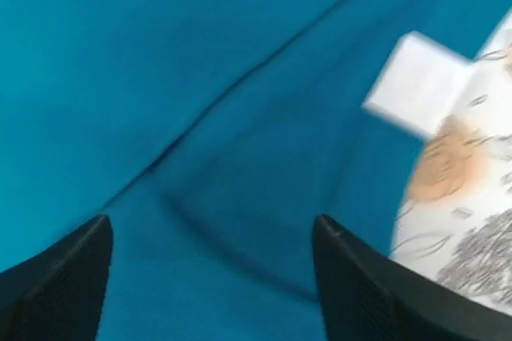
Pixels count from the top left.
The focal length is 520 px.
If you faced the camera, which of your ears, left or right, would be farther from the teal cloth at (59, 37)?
left
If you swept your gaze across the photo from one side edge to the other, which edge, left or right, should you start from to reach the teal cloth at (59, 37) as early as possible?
left
